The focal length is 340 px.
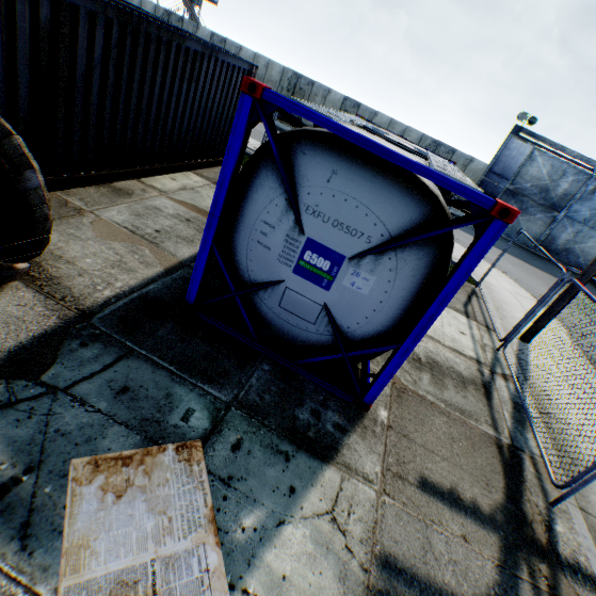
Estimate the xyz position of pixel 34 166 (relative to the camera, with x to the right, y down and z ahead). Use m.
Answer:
(-2.66, -1.34, 3.49)

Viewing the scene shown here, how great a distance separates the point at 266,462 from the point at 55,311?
116 inches

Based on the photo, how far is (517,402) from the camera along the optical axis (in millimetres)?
6304

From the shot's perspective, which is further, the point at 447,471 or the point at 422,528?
the point at 447,471

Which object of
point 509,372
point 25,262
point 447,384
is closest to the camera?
point 25,262

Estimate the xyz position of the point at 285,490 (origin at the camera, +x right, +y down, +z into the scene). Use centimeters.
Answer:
(-12, 187, 338)

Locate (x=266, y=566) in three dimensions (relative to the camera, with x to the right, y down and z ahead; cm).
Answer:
(-25, 217, 283)

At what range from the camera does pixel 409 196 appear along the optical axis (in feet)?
11.5

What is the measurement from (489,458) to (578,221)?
979 inches

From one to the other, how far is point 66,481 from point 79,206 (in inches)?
190

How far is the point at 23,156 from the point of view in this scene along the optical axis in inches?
137

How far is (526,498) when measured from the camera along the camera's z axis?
14.7 feet

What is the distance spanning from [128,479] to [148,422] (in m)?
0.55

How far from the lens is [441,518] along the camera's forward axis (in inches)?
149

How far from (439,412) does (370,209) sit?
344 centimetres

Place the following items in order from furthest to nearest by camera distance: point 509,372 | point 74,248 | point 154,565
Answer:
1. point 509,372
2. point 74,248
3. point 154,565

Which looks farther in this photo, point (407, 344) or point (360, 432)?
point (360, 432)

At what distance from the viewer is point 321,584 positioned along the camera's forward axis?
2.88 m

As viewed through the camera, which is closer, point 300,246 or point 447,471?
point 300,246

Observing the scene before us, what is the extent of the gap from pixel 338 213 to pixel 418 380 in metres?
3.42

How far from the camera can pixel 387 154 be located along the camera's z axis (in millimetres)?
3247

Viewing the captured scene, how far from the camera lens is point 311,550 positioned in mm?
3050

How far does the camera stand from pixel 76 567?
2426 mm
